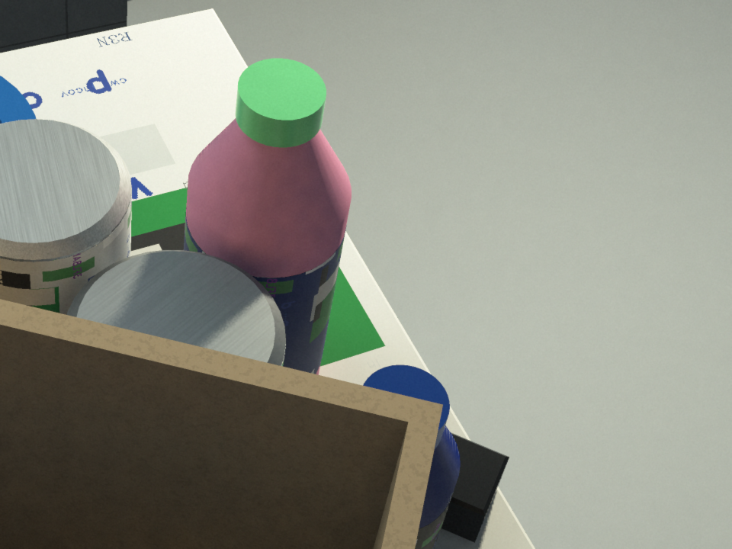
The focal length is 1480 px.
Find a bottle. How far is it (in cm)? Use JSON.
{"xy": [276, 200], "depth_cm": 51.1}
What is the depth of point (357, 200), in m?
1.658
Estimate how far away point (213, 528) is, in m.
0.472
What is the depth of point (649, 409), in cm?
152.6
